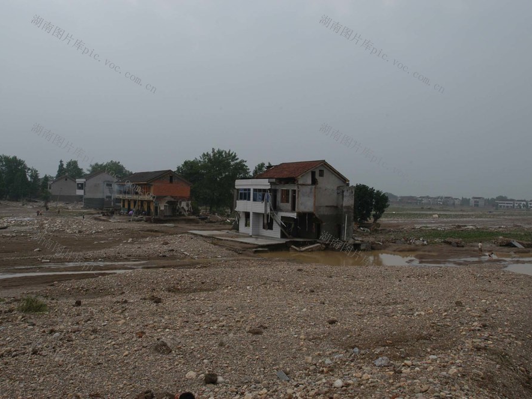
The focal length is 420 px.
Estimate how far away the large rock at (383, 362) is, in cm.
753.1
